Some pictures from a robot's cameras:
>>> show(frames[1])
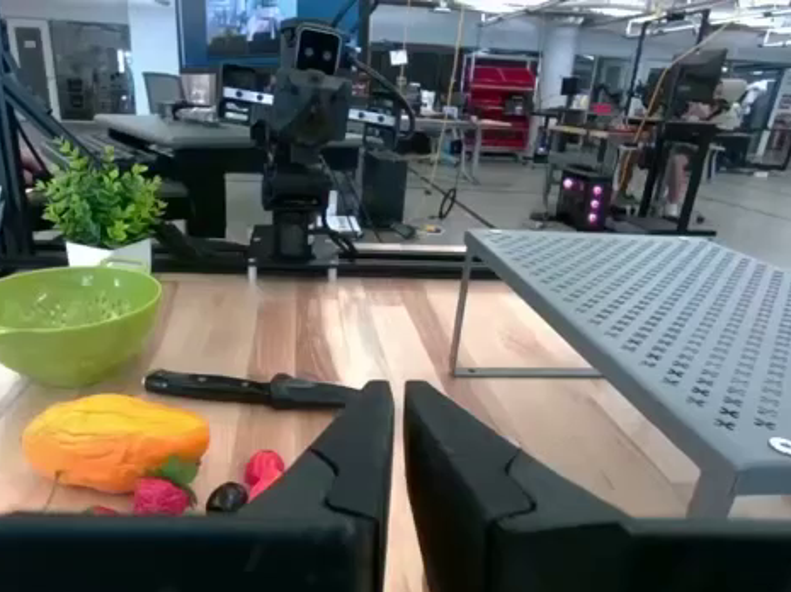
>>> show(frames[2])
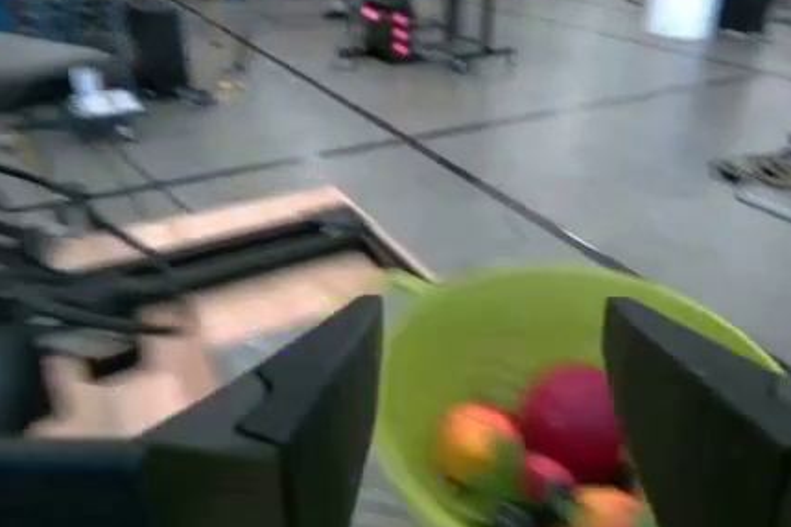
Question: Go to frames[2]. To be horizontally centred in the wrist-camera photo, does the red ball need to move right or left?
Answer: Left

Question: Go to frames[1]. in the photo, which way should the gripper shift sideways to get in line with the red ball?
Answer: Left

